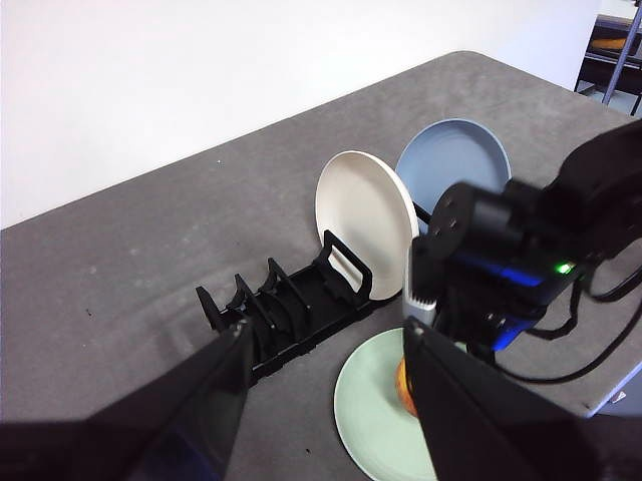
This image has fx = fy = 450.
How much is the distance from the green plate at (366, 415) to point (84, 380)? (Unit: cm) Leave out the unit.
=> 35.7
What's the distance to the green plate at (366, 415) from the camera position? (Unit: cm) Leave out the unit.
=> 52.4
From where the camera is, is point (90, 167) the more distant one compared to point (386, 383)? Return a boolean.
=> True
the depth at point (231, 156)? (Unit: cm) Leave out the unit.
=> 91.1
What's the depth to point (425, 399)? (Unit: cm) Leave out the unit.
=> 10.9
